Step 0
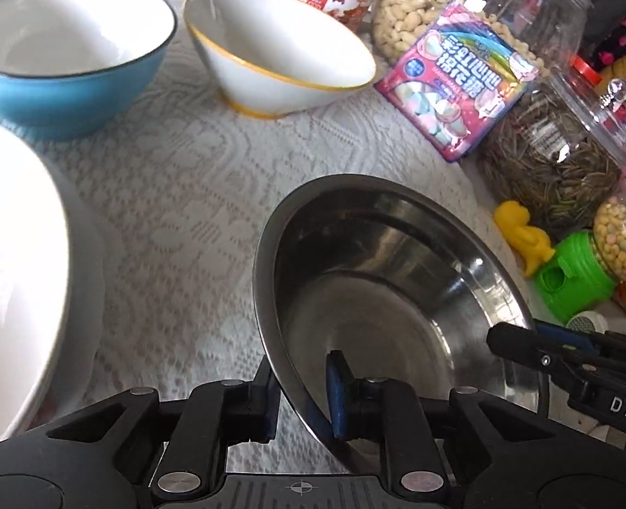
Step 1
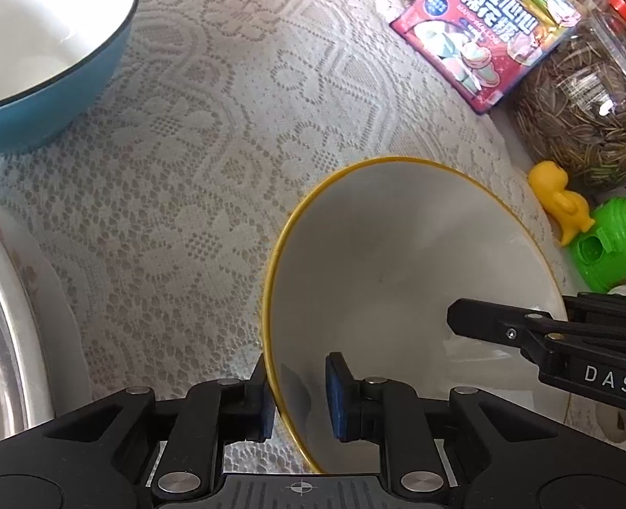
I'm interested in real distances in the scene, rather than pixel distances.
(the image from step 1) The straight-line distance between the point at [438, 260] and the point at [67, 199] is 18.8cm.
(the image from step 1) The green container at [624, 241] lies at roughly 27.9cm from the camera.
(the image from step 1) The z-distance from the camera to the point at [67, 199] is 18.4cm.
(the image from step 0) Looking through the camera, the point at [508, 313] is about 20.9cm away.
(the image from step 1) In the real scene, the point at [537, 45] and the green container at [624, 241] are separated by 18.2cm, point to point.
